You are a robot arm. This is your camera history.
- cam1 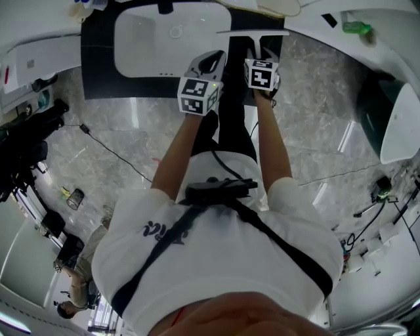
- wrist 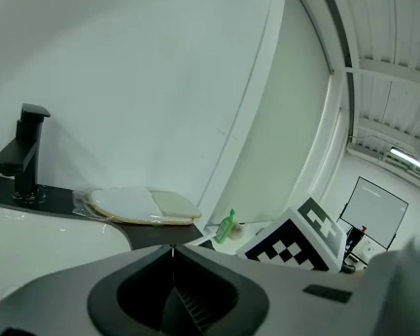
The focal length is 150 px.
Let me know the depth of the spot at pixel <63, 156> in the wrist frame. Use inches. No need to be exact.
9 in
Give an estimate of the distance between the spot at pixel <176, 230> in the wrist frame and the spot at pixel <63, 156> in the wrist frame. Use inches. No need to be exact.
12 in
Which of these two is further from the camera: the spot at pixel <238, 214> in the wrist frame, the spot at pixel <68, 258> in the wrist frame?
the spot at pixel <238, 214> in the wrist frame
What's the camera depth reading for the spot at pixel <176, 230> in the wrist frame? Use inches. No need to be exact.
13 in
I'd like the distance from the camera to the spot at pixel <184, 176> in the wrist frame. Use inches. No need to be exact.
18 in
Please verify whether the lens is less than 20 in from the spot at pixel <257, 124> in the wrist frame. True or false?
false
